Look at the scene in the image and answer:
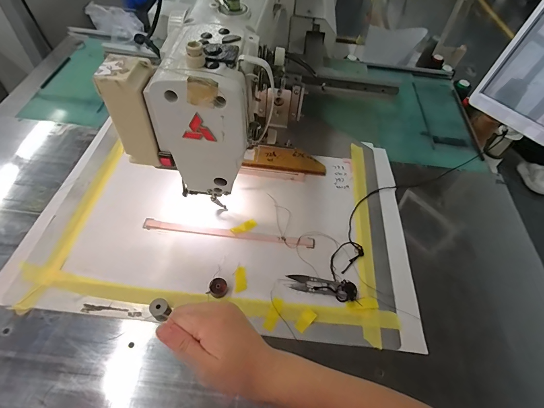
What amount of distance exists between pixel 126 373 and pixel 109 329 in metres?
0.06

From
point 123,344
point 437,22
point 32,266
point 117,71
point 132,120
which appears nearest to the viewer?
point 117,71

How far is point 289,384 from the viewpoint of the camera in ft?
0.91

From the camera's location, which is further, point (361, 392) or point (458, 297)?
point (458, 297)

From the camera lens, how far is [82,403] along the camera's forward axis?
35.8cm

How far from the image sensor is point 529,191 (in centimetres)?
171.2

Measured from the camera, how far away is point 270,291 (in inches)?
17.50

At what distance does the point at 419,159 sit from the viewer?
0.63 meters

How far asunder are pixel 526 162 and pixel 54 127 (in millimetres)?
2159

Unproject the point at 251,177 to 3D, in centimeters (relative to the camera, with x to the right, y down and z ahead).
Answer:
(-3.7, -4.9, 55.8)

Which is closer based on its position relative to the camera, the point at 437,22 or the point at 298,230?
the point at 298,230

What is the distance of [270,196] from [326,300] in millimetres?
200

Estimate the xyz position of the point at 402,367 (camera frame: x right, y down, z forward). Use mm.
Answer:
(168, 210, 396)

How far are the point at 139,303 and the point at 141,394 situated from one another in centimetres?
10.9

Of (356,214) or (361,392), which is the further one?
(356,214)

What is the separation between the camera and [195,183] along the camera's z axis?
43.5 centimetres

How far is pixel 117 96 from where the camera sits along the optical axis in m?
0.32

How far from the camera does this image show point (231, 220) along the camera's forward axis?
20.07 inches

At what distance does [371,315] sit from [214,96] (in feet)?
1.16

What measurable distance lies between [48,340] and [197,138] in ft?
1.05

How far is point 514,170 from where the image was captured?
1777 mm

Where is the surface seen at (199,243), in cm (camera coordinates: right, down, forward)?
(-11.5, 6.2, 48.9)

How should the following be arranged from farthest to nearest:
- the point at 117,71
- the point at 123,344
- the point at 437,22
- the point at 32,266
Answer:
the point at 437,22, the point at 32,266, the point at 123,344, the point at 117,71
